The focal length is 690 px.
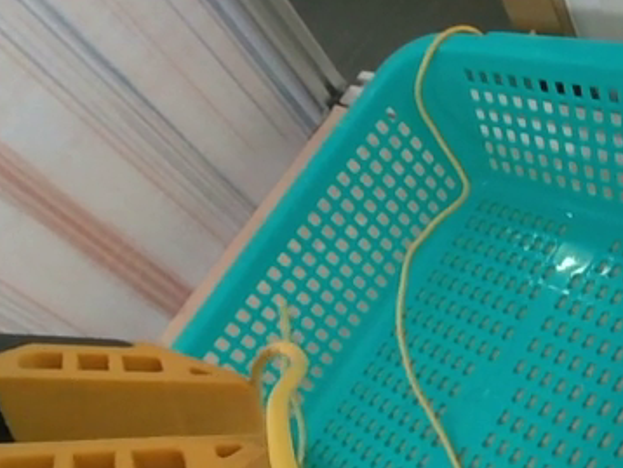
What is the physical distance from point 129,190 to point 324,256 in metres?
0.249

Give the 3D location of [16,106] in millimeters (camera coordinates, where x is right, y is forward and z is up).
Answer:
(-224, 537, 96)

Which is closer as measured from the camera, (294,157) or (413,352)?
(413,352)

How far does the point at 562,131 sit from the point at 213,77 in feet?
1.111

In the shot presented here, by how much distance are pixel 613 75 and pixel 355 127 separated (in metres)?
0.152

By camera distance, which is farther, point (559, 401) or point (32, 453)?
point (559, 401)

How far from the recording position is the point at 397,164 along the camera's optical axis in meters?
0.453

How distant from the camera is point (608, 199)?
0.404 meters

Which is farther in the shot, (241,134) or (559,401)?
(241,134)

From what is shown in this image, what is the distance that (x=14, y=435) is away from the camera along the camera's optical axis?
156mm

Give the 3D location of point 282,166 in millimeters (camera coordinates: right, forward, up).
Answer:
(-28, 705, 68)

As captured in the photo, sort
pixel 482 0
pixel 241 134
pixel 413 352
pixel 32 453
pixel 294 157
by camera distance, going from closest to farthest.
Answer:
pixel 32 453, pixel 413 352, pixel 241 134, pixel 294 157, pixel 482 0

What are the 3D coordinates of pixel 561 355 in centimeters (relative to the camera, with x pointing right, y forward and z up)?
(14.1, 37.8, -6.9)

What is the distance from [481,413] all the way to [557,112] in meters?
0.177

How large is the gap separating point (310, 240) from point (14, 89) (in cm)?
27.2

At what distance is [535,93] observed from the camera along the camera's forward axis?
0.394 m

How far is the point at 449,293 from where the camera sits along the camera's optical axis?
44.2cm

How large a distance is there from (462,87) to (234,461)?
35.2 centimetres

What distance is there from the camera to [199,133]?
2.095 ft

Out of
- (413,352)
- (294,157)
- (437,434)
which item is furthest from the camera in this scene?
(294,157)

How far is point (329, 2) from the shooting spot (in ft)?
8.039

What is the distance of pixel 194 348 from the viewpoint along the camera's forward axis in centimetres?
40.0

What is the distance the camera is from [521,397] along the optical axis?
377mm
